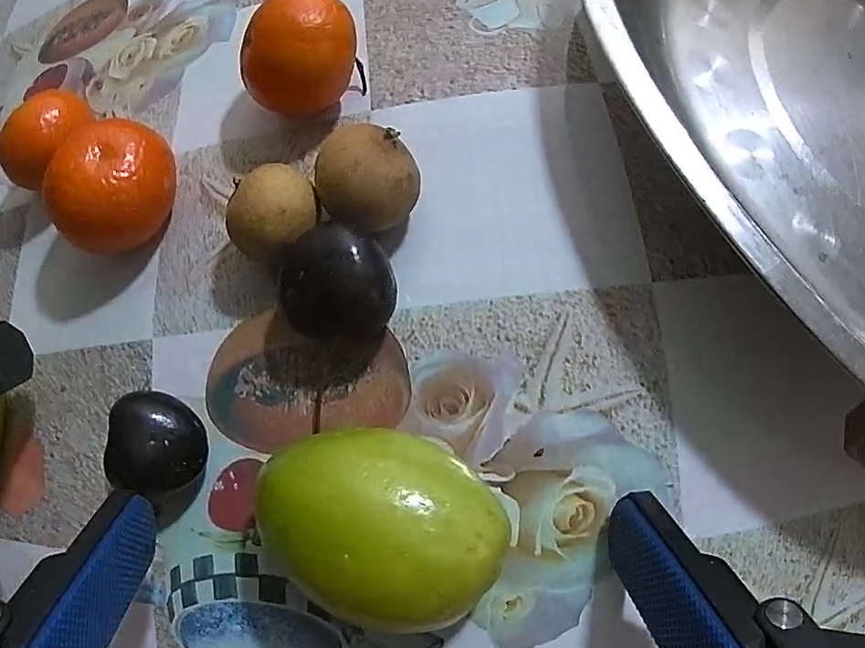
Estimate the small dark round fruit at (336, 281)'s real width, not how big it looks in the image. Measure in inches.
Just about 1.0 inches.
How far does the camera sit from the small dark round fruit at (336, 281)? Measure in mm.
It's 122 millimeters away.
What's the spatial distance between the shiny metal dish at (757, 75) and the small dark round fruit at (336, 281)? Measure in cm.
Straight line: 14.3 centimeters.
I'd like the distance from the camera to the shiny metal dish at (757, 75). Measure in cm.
I'd say 12.9 centimeters.
